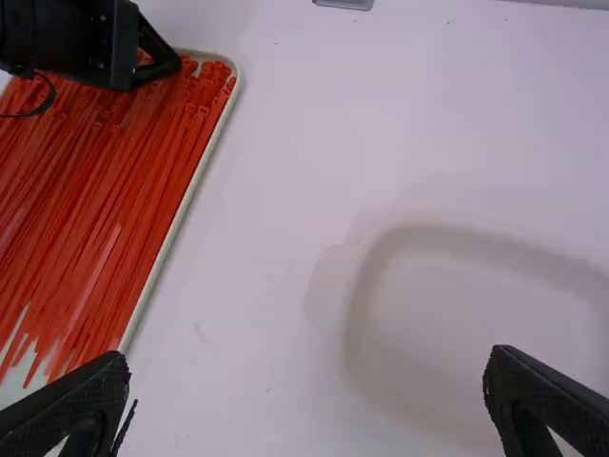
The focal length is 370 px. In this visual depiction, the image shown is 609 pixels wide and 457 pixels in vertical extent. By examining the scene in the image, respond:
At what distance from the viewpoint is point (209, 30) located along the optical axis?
403 mm

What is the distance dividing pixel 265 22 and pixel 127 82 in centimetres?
18.1

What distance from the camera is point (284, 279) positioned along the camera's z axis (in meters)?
0.304

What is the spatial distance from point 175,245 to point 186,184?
0.184ft

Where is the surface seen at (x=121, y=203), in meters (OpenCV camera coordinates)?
(-0.169, -0.027, 0.341)

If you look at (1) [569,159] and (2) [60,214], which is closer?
(1) [569,159]

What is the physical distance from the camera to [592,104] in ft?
1.023

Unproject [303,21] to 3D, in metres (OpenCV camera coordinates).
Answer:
(-0.003, -0.222, 0.389)

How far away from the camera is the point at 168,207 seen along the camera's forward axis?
332 mm

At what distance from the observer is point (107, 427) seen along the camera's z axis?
8.5cm

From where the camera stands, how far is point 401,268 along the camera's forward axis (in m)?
0.293

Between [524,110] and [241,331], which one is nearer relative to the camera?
[241,331]

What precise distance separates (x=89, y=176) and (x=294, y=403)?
281mm

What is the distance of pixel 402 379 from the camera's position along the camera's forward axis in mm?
268

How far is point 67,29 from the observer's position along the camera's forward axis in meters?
0.259

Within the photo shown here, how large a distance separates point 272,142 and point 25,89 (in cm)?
28.6

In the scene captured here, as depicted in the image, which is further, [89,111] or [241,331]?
[89,111]
